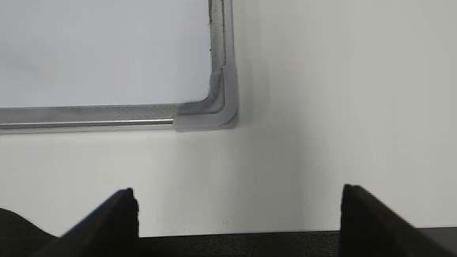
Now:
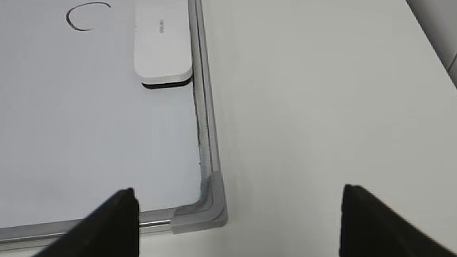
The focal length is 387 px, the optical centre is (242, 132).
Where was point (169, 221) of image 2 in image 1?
[172, 120]
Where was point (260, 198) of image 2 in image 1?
[279, 99]
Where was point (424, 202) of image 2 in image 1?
out of view
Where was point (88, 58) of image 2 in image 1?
out of view
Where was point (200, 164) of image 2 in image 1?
[210, 49]
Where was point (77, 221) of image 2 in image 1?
[65, 108]
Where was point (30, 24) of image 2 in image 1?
out of view
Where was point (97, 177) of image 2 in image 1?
[85, 54]
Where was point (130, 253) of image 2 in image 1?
on the gripper
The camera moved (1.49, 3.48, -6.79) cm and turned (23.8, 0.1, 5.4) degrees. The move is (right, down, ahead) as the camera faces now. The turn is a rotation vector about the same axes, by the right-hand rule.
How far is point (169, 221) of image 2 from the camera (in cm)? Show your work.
In image 1: (172, 120)
Lens distortion: small
With the camera's turn undone = (172, 120) rotated by (-23.8, -0.1, -5.4) degrees = (173, 296)
Disparity in y = 296 − 221 = 75 px
Pixels from centre = 296 − 132 = 164 px
Depth = (focal length × move down − pixels from centre × move ahead) / disparity = (387 × 3.48 − 164 × (-6.79)) / 75 = (1346.76 − (-1113.56)) / 75 = 2460.32 / 75 = 32.8 cm
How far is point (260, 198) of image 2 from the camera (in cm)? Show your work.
In image 1: (279, 99)
Lens distortion: small
With the camera's turn undone = (279, 99) rotated by (-23.8, -0.1, -5.4) degrees = (285, 261)
Disparity in y = 261 − 198 = 63 px
Pixels from centre = 261 − 132 = 129 px
Depth = (focal length × move down − pixels from centre × move ahead) / disparity = (387 × 3.48 − 129 × (-6.79)) / 63 = (1346.76 − (-875.91)) / 63 = 2222.67 / 63 = 35.3 cm
